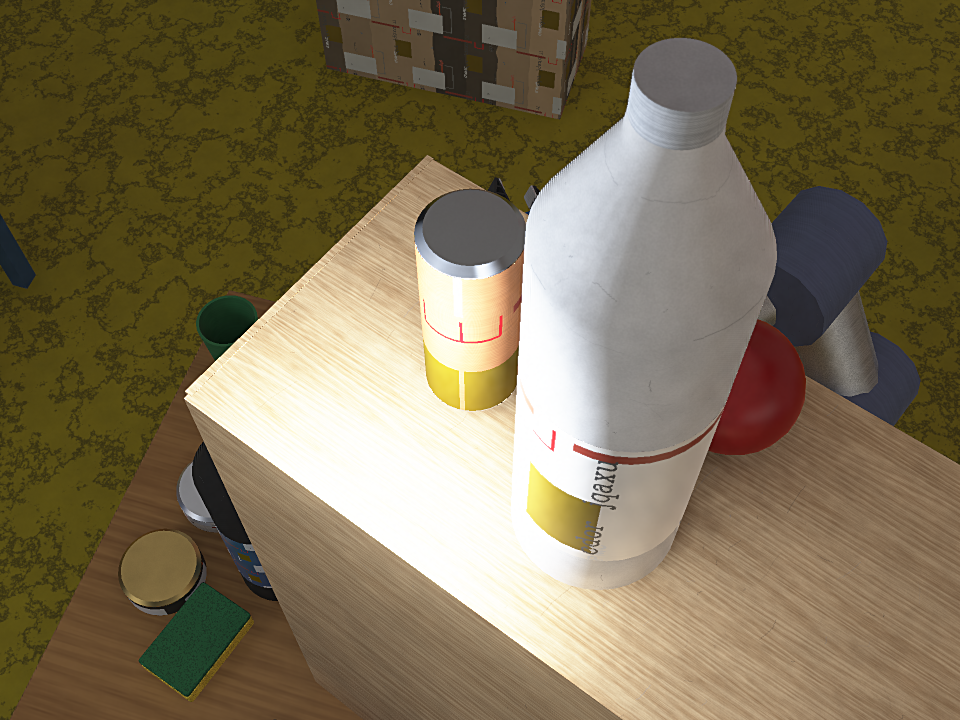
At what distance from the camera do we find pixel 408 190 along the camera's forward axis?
70.3 cm

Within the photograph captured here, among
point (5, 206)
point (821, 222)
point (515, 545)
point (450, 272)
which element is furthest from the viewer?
point (5, 206)

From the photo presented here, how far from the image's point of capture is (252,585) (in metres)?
1.138

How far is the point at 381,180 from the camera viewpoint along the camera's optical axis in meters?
2.655

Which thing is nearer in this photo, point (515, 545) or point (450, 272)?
point (450, 272)

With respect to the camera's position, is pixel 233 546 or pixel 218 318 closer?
pixel 233 546

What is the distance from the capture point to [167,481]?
1.232 m

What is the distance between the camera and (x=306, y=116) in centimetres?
276.4

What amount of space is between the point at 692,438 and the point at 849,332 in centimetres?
58.4

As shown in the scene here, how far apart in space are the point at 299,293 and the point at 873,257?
0.526m

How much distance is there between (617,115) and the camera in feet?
9.064

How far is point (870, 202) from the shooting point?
8.581 ft

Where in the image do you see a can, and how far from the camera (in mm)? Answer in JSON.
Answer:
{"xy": [161, 571], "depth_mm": 1140}

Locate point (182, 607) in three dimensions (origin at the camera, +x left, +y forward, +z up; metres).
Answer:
(0.302, 1.129, -0.251)

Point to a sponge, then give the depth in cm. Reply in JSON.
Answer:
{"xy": [196, 641], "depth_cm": 111.1}

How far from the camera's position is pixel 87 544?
7.131 feet

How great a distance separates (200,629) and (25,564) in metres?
1.202

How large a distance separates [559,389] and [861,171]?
8.074 feet

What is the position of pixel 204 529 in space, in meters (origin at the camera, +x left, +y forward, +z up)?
(0.295, 1.192, -0.182)
